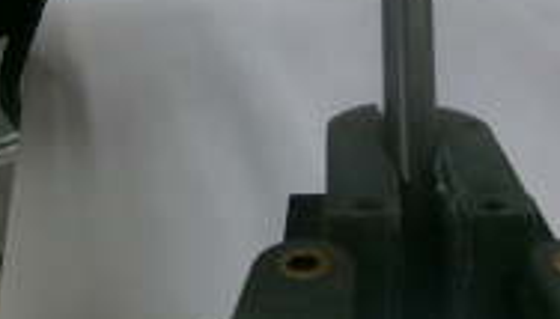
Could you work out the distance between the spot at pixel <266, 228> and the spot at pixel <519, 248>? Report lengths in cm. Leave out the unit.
16.0

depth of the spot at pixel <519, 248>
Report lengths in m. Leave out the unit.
0.073

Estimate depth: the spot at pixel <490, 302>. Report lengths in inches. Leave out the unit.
3.0

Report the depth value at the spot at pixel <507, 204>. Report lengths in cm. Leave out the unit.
7.4

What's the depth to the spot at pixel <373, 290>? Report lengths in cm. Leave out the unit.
7.7

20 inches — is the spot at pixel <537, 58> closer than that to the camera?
Yes.

